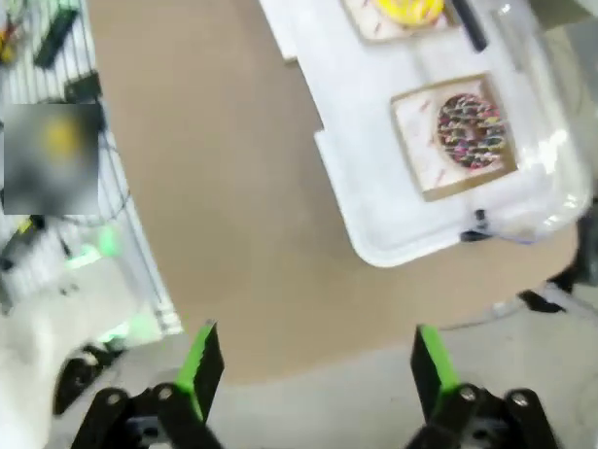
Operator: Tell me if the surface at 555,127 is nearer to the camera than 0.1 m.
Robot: Nope.
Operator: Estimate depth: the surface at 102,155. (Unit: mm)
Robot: 582 mm.
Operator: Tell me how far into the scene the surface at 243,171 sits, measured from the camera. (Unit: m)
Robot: 0.430 m.
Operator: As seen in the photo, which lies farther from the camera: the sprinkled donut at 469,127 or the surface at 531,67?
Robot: The sprinkled donut at 469,127.
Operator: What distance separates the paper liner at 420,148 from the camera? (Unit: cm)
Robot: 41.3 cm.
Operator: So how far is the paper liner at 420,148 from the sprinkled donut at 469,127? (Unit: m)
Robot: 0.067 m.
